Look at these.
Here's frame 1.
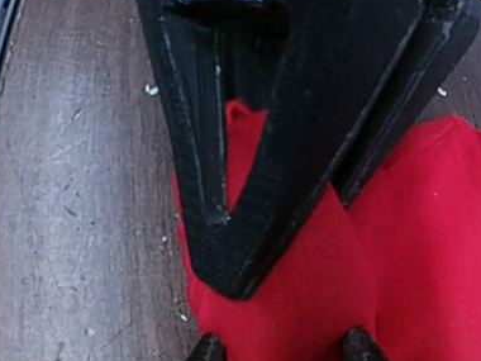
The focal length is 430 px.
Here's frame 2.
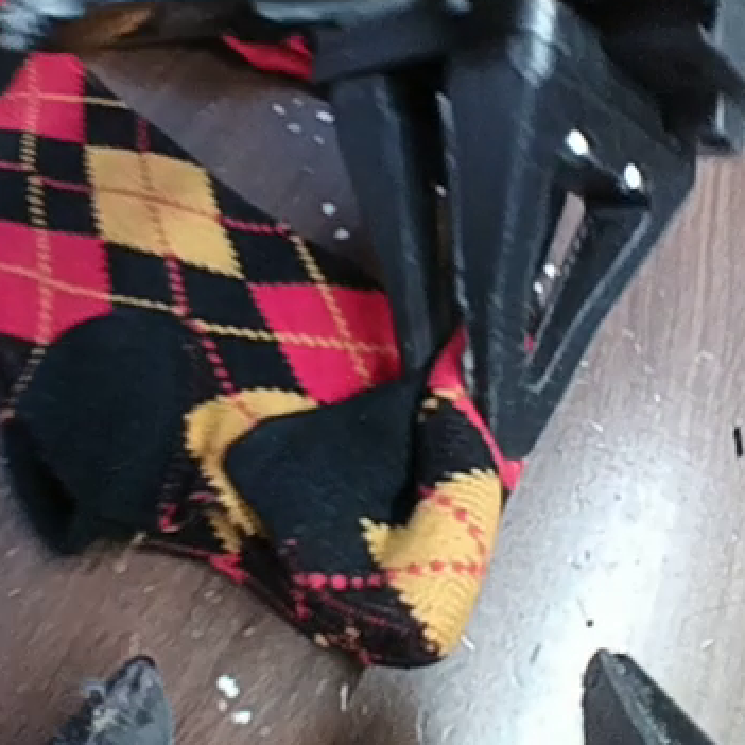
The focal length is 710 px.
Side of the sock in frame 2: left.
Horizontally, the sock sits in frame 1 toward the right.
